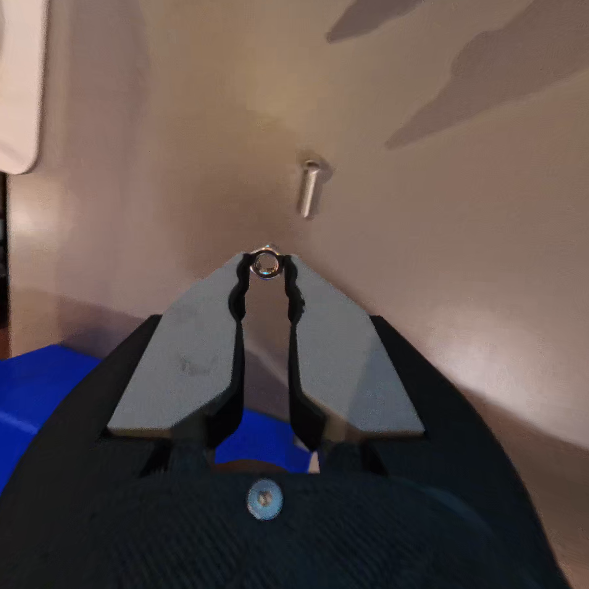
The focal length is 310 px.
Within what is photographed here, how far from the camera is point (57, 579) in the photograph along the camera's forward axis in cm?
4.0

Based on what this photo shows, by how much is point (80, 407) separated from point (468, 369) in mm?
243

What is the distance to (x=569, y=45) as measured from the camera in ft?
0.591

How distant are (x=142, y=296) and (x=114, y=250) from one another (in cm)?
4.9

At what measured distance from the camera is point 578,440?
0.234 metres

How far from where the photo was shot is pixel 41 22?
0.223 m

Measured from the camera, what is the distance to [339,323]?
94 millimetres

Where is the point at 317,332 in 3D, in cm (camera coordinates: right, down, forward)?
(0.6, 1.1, 9.1)

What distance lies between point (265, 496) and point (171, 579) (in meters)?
0.017

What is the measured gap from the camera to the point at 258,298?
0.827 feet

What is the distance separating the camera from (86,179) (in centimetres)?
25.3

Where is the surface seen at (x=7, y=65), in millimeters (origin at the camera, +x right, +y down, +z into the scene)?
(-247, -196, 236)

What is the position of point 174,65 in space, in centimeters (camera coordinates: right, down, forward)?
(-9.0, -17.1, 21.7)

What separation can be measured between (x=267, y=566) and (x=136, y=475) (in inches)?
1.09

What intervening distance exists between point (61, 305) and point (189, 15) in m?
0.279

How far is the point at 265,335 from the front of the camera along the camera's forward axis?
0.849 ft

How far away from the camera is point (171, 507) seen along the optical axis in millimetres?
48

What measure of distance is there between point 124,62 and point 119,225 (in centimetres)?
12.6
